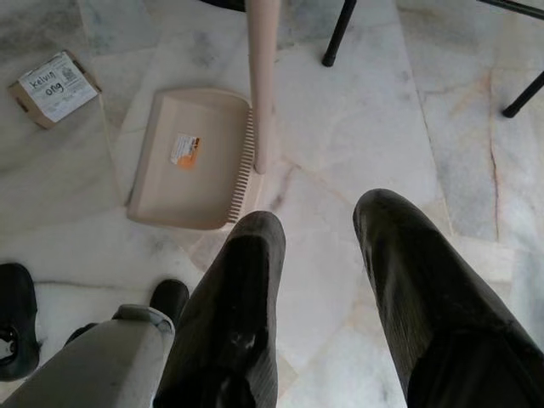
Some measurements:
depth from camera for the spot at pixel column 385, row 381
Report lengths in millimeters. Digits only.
659
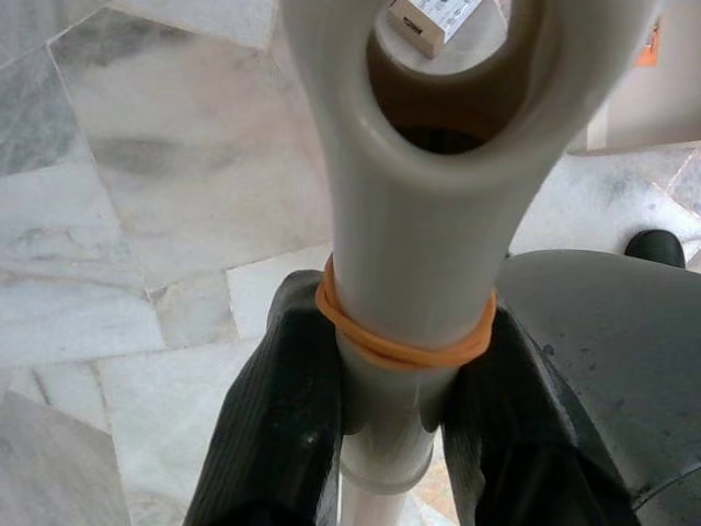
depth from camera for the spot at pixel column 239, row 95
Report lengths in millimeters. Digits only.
647
